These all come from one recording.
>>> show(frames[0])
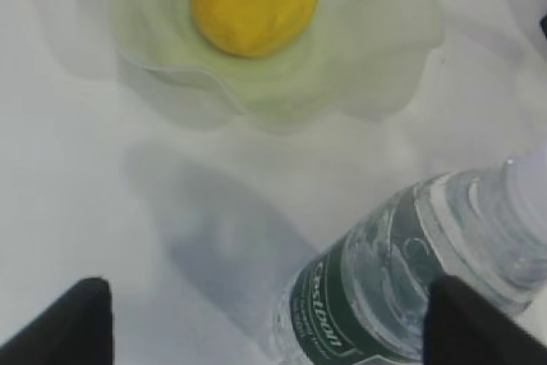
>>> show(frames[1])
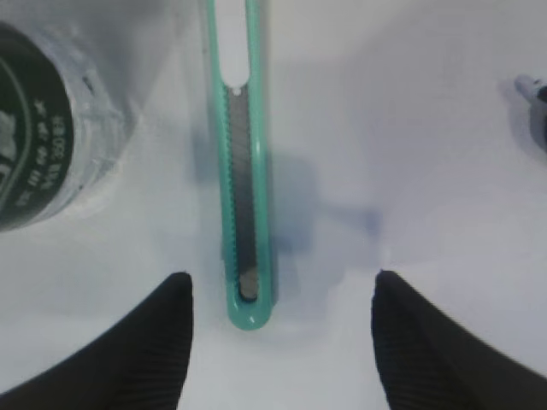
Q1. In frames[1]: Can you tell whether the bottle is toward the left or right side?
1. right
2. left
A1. 2

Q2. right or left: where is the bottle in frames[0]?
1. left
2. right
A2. 2

